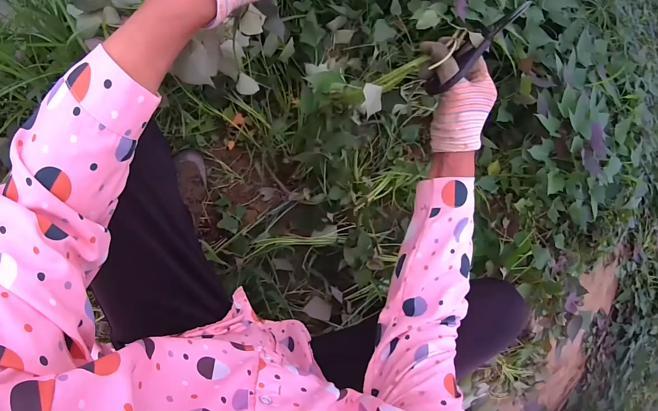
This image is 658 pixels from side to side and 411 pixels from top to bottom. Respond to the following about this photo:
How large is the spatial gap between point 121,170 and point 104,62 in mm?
88

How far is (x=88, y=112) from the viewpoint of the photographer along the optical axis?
0.177 m

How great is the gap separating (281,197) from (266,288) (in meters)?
0.201

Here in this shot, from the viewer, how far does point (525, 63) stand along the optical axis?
64.3cm

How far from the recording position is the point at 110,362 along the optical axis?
14.5 cm

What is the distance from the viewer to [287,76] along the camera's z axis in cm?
69.6

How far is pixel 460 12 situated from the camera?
0.558 metres

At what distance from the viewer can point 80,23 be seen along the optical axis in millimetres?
290

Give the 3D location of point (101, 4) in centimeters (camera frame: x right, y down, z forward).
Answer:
(-25.9, -25.3, 29.4)

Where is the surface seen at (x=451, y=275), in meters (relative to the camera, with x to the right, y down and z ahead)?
(0.141, 0.076, 0.370)

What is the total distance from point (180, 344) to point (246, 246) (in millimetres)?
405

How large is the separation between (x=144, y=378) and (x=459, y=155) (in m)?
0.371

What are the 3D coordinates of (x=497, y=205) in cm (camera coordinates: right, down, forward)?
(53.0, -1.1, 99.4)

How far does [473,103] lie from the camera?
0.350 metres

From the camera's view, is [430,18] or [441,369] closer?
[441,369]

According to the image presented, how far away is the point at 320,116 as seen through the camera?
571mm

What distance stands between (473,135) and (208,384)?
1.208 ft

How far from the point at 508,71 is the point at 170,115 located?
73.2cm

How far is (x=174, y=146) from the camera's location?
0.646 meters
